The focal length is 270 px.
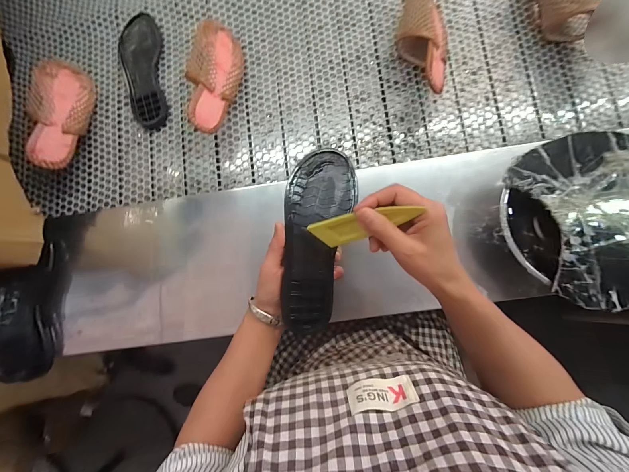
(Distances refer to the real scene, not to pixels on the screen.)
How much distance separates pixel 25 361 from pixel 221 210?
0.525m

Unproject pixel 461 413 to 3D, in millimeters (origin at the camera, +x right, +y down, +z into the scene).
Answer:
(122, 146, 223)

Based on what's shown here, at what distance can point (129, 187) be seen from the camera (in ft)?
1.736

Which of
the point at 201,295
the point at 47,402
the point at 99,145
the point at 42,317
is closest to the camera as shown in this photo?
the point at 42,317

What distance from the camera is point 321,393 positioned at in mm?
266

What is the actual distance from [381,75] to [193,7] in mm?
418

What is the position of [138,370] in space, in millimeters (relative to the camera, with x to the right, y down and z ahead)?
(-808, 620, 1242)

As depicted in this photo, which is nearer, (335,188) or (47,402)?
(335,188)

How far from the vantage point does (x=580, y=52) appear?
1.630 feet

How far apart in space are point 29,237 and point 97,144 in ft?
0.702

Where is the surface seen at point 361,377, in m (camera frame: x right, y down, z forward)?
(0.048, 0.145, 0.277)

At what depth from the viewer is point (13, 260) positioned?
429 mm

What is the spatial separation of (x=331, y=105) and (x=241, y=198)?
46.1 cm

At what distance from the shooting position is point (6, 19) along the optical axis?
23.20 inches

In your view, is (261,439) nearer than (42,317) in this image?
Yes

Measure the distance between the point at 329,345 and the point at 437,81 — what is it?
46.8 centimetres

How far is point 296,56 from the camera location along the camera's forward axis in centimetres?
53.7

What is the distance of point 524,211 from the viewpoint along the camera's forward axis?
414 mm

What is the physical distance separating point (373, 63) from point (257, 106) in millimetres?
240

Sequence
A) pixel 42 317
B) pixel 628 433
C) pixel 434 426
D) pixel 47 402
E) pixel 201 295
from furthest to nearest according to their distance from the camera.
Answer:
1. pixel 47 402
2. pixel 201 295
3. pixel 42 317
4. pixel 628 433
5. pixel 434 426

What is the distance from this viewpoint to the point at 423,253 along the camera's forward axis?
260mm

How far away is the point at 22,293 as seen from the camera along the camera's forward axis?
1.527 ft

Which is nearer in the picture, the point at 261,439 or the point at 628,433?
the point at 261,439
